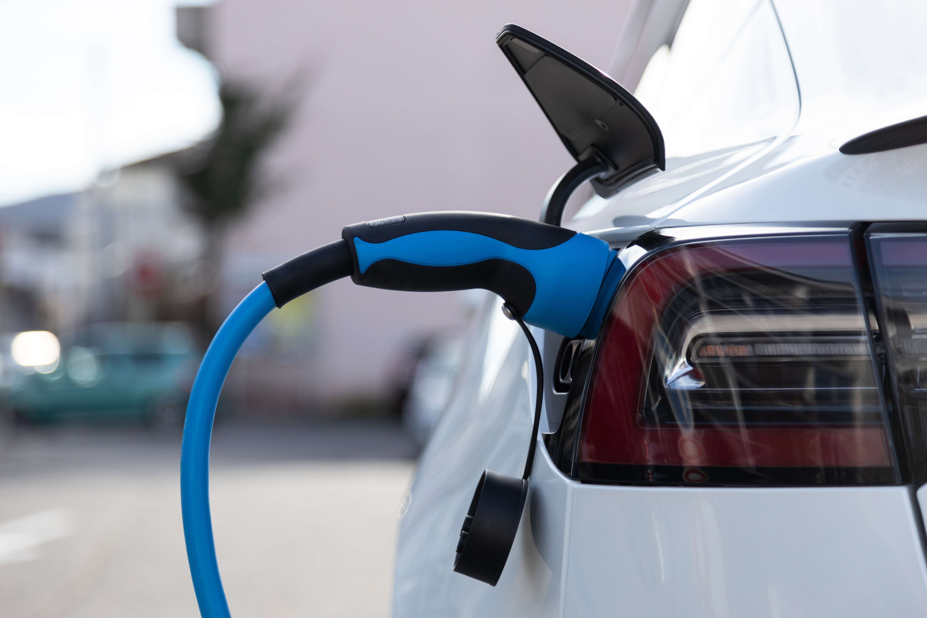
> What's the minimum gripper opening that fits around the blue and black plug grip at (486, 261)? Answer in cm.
Approx. 5.4 centimetres
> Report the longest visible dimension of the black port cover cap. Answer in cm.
Approx. 7.7 centimetres
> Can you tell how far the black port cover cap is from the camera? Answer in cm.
Approx. 89.4 centimetres
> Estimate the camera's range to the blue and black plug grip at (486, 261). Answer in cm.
Approx. 91.8 centimetres
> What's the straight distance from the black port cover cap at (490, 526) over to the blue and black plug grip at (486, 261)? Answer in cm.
Approx. 19.3 centimetres
